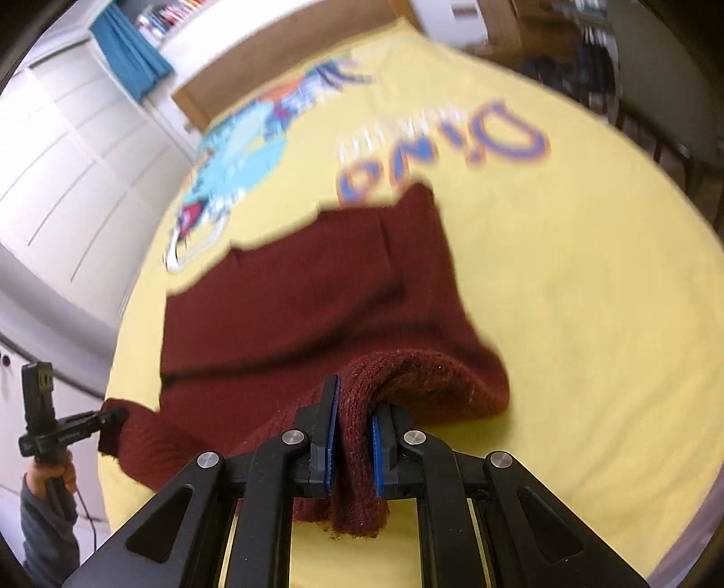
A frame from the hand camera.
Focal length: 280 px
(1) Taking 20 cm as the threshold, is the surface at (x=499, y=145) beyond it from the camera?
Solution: Yes
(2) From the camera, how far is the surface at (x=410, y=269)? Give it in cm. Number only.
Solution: 27.4
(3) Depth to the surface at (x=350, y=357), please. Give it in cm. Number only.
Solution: 27.0
